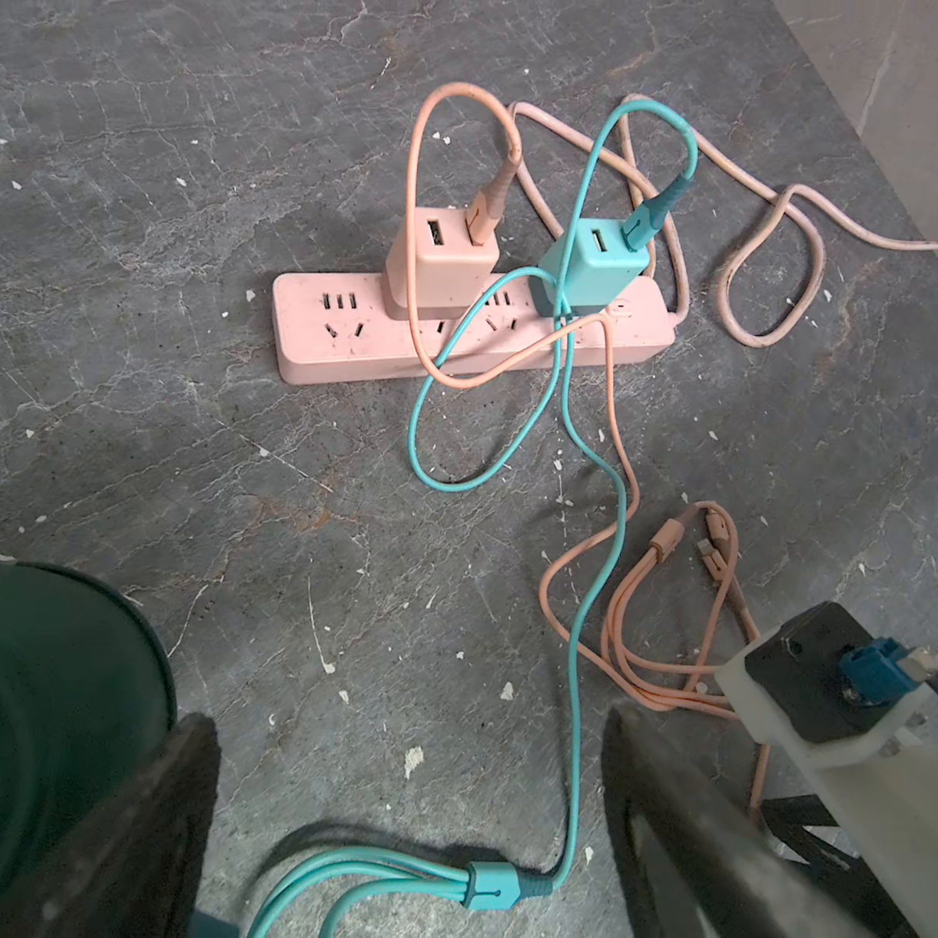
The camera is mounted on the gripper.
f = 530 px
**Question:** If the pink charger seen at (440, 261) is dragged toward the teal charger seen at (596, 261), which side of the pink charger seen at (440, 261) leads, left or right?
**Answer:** Right.

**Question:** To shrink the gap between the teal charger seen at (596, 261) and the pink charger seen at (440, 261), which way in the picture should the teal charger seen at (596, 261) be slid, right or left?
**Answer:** Left.

